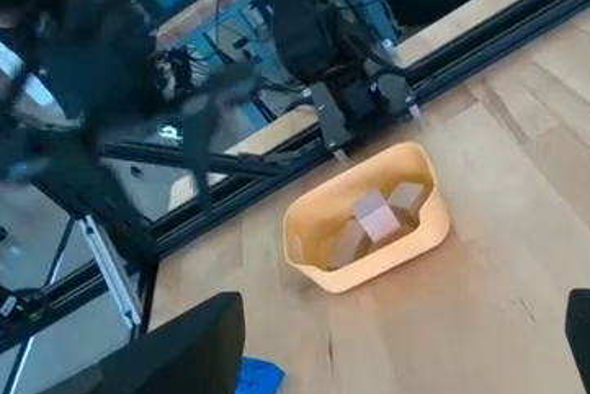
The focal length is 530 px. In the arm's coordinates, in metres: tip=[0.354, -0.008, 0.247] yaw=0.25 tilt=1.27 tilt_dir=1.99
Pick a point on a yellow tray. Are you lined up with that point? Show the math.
Yellow tray: pixel (366, 228)
Going straight down, the gripper lands: below the picture
Gap right in the picture: about -0.116 m
Gap up in the picture: about 0.287 m
Picture right, in the arm's axes = (cos(yaw), sin(yaw)) = (cos(0.25), sin(0.25)) = (0.969, 0.247)
Picture up, in the arm's axes = (-sin(yaw), cos(yaw)) = (-0.247, 0.969)
Move = gap right * picture right + gap up * picture up = -0.116 * (0.969, 0.247) + 0.287 * (-0.247, 0.969) = (-0.183, 0.249) m
New position = tip + move = (0.354, -0.008) + (-0.183, 0.249) = (0.171, 0.241) m
Distance to move = sqrt((-0.183)^2 + 0.249^2) = 0.309 m
Lined up (within 0.02 m)? 0.309 >= 0.02, so no
